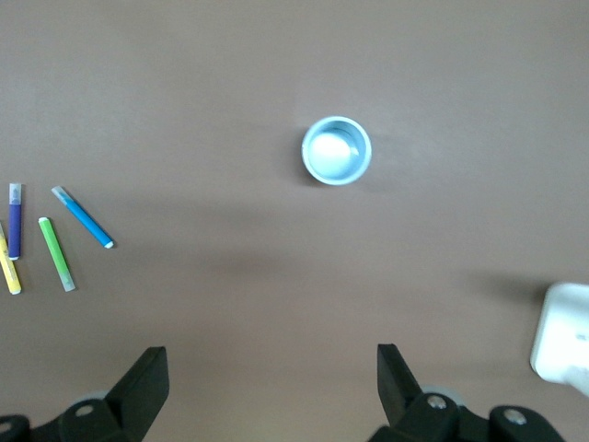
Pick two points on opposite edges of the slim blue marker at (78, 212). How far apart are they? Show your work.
Real span: about 13.7 cm
Edges: (54, 187), (112, 247)
Apparent span = sqrt((112 - 54)^2 + (247 - 187)^2) = 83 px
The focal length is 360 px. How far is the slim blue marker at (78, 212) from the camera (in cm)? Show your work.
Distance = focal length * real span / apparent span = 360 * 13.7 / 83 = 59.4 cm
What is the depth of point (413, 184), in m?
0.57
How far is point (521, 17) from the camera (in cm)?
52.9
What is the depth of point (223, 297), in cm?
60.9
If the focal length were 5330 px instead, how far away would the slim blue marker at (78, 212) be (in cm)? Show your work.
Distance = focal length * real span / apparent span = 5330 * 13.7 / 83 = 879.8 cm
